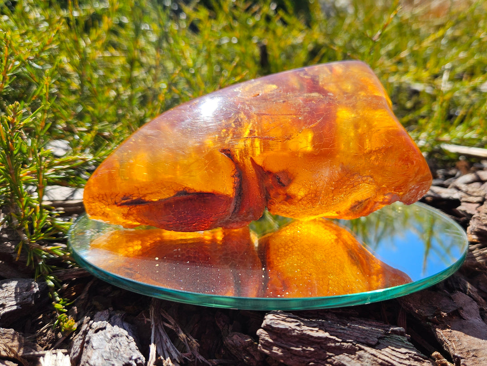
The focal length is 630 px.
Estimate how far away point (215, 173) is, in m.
0.258
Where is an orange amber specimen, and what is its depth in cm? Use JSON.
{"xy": [265, 154], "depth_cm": 26.1}
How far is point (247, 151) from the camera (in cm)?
26.0
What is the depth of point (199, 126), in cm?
25.9
